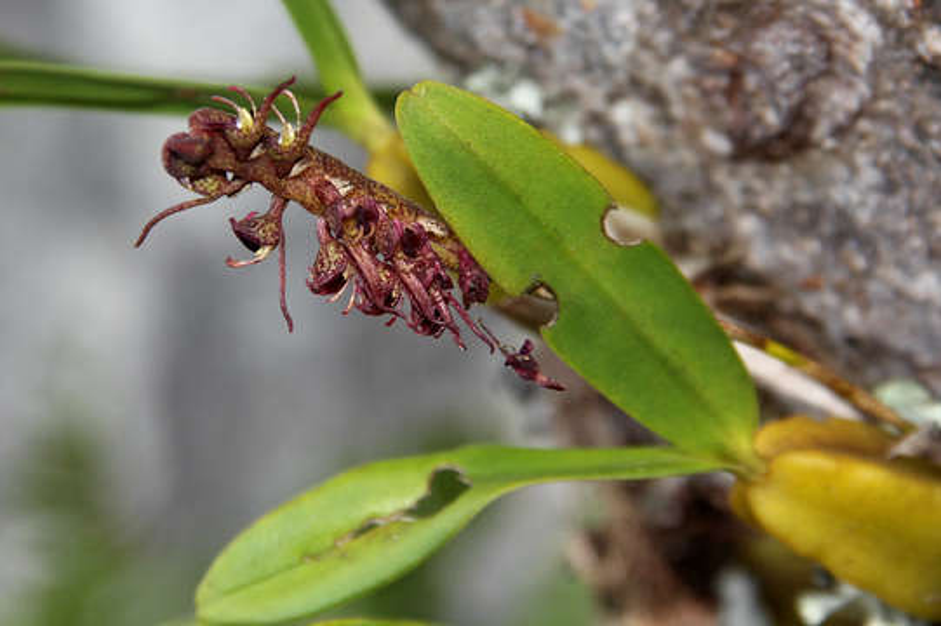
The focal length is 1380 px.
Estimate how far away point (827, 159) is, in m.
0.160
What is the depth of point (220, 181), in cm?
13.5
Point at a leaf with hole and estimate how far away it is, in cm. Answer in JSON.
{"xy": [581, 270], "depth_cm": 14.1}
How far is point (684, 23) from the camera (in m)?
0.162
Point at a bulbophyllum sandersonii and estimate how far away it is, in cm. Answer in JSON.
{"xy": [345, 228], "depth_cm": 13.4}
